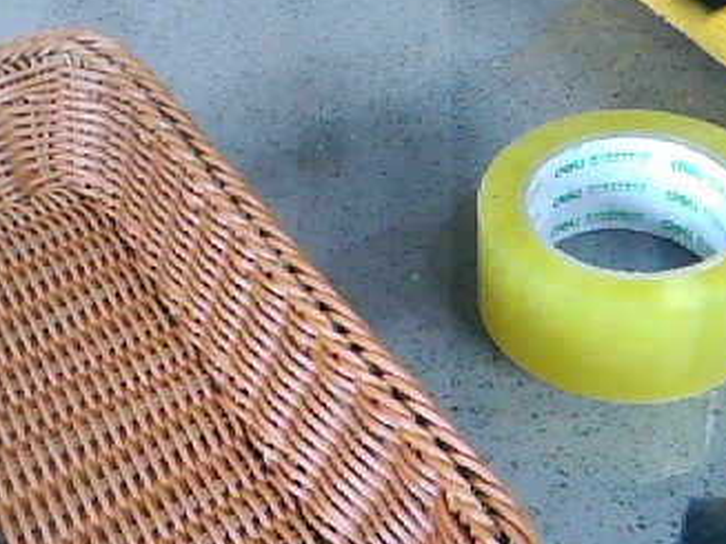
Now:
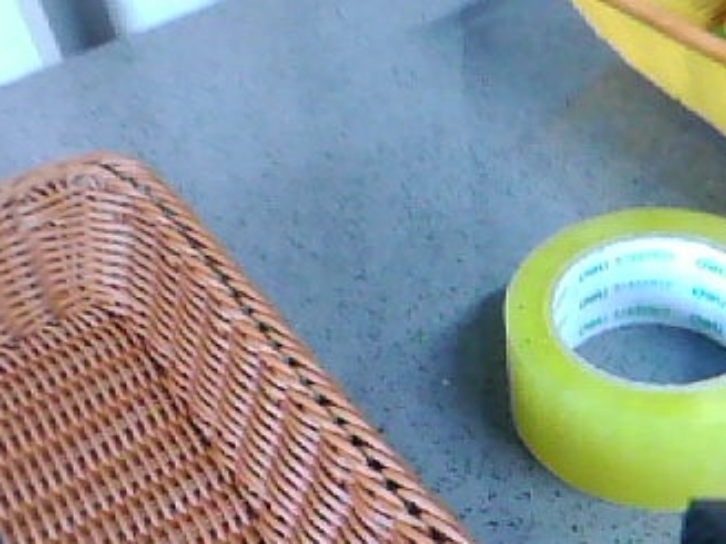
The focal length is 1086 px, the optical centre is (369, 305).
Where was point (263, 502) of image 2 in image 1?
[226, 377]
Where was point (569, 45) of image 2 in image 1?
out of view
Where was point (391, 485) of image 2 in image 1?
[356, 348]
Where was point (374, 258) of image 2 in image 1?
[350, 156]
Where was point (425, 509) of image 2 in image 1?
[388, 371]
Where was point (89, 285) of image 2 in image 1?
[60, 166]
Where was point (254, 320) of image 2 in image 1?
[225, 193]
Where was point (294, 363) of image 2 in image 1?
[264, 233]
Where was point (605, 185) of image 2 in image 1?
[585, 97]
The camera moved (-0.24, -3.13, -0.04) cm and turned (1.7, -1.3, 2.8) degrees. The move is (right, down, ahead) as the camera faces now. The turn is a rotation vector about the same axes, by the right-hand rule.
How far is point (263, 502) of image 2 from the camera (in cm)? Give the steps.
Same point in image 1: (226, 377)
Lens distortion: small
Without the rotation = (226, 377) rotated by (-1.7, 1.3, -2.8) degrees = (255, 415)
Parallax in y = 415 - 502 = -87 px
Pixels from centre = 415 - 305 = 110 px
Depth = (focal length * move down - pixels from centre * move ahead) / parallax = (1086 * (-3.13) - 110 * (-0.04)) / (-87) = (-3399.18 - (-4.4)) / (-87) = -3394.78 / (-87) = 39.0 cm
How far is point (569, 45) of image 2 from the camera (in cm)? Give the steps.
Same point in image 1: out of view, so can't triangulate
Depth ~ 60.1 cm
